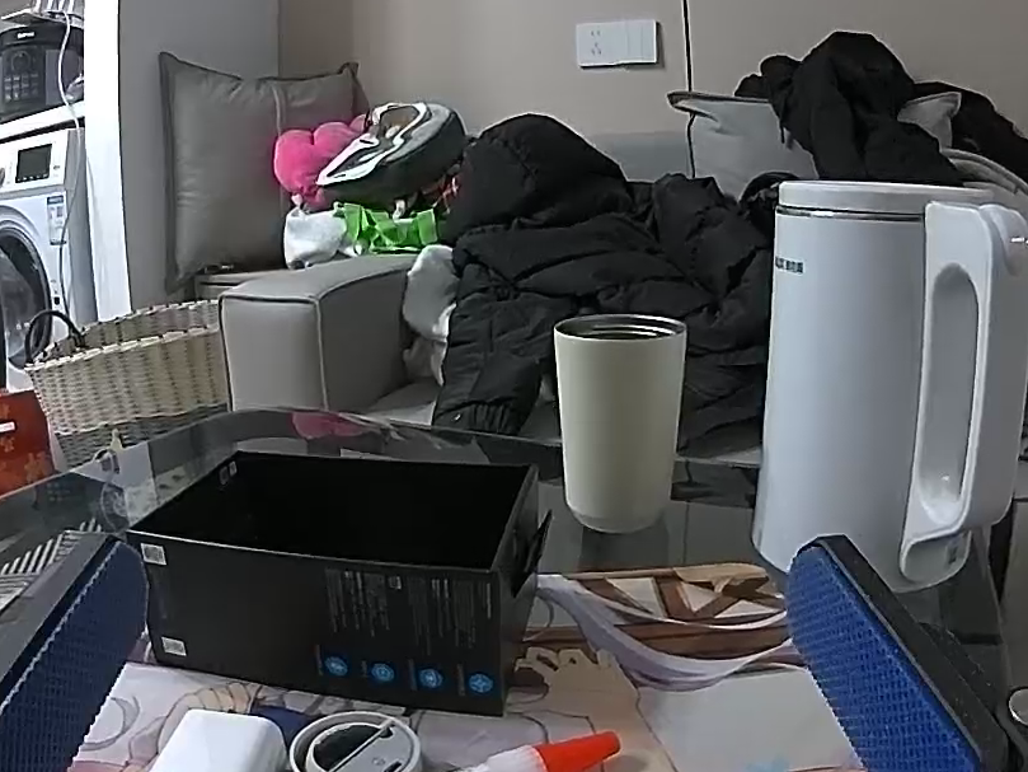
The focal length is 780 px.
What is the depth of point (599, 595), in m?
0.400
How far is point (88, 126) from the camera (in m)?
1.503
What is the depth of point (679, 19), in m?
1.428
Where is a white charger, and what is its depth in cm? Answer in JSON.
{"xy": [216, 762], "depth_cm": 23.8}
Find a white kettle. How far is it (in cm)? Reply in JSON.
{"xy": [890, 374], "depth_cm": 35.9}
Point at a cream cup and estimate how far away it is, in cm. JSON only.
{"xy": [616, 419], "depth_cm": 46.2}
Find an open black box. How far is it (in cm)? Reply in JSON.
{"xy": [343, 597], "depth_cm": 30.6}
